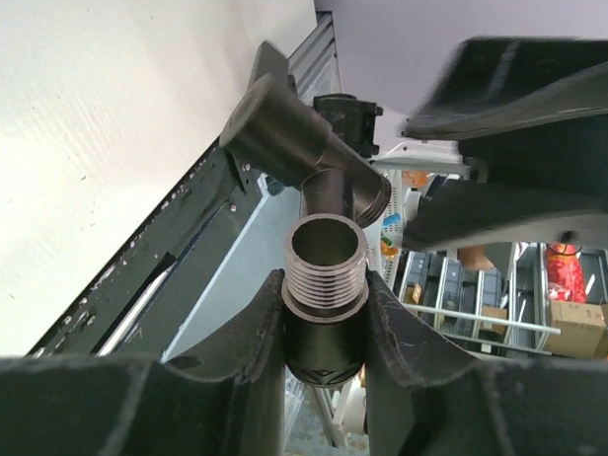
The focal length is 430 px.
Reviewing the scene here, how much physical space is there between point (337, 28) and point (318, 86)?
0.421 feet

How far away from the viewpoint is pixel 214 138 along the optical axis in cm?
48.3

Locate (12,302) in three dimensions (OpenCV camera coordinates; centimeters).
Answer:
(-19.3, 5.0, 29.4)

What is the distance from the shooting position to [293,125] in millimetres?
143

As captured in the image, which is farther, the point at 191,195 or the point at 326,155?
the point at 191,195

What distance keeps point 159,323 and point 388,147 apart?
324 mm

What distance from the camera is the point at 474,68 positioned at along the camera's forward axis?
18.6cm

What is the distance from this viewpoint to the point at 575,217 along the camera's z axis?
17.9 cm

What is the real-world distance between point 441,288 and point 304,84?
4076 mm

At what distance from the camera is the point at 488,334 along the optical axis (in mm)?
4234

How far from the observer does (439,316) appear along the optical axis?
14.089 ft

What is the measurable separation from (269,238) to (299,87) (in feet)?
0.789

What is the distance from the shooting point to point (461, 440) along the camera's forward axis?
4.8cm

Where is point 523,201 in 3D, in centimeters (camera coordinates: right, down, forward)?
(10.3, -1.2, 19.1)

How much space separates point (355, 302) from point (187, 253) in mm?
366

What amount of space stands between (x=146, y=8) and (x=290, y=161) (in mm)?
305

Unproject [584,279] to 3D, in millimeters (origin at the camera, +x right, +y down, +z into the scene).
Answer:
(2925, 540, 4201)

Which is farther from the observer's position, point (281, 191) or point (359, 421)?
point (359, 421)

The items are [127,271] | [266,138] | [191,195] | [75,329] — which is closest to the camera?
[266,138]

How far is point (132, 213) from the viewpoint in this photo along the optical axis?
1.262 ft

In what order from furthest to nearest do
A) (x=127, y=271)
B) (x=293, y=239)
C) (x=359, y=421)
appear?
1. (x=359, y=421)
2. (x=127, y=271)
3. (x=293, y=239)

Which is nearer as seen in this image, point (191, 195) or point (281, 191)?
point (191, 195)

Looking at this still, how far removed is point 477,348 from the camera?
415.6 cm
